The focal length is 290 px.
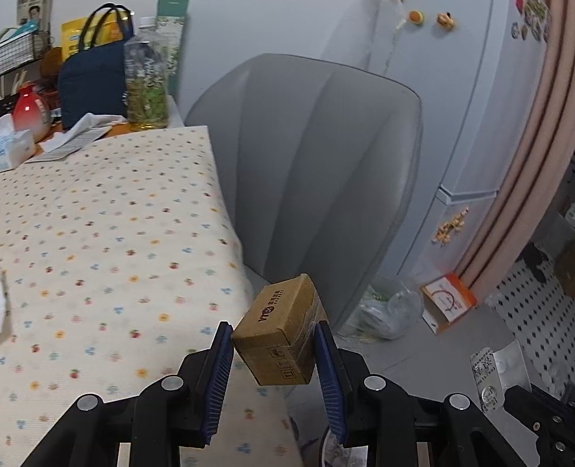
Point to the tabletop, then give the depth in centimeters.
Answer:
(84, 262), 21.9 centimeters

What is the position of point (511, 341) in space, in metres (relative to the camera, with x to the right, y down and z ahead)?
(1.181, 0.523, 1.083)

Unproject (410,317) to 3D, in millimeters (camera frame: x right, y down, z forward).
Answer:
(423, 278, 888)

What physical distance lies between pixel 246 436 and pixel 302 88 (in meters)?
0.54

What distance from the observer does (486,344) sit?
3.483ft

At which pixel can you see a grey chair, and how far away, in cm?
(319, 168), 48.6 cm

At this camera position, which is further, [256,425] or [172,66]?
[172,66]

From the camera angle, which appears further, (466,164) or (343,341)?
(343,341)

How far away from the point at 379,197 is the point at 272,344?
31.0 centimetres

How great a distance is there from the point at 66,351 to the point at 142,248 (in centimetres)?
11.9

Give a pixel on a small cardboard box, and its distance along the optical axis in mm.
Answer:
[279,332], 100 mm

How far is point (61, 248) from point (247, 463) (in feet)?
0.85

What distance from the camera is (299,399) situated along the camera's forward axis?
32.21 inches

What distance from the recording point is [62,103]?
1.431 ft

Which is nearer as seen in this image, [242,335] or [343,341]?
[242,335]

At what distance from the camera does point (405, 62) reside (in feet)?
2.68

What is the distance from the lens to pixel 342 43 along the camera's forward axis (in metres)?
0.89

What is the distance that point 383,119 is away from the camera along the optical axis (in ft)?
1.28

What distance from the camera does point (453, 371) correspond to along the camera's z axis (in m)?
0.94

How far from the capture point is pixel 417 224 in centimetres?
96.4
